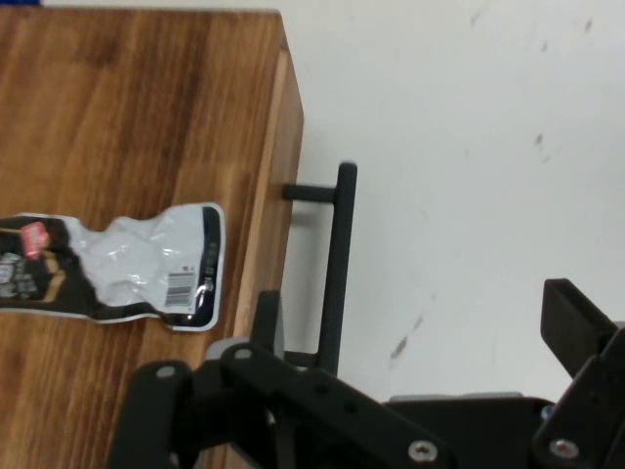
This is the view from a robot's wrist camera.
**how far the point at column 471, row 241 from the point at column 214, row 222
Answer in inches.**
Close to 9.2 inches.

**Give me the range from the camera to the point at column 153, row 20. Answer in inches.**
I'd estimate 17.4 inches.

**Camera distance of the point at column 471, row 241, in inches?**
About 19.2 inches from the camera.

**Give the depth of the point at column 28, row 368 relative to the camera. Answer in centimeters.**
That's 34.5 centimeters.

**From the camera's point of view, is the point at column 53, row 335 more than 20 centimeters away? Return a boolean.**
true

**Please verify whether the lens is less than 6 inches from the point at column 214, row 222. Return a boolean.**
false

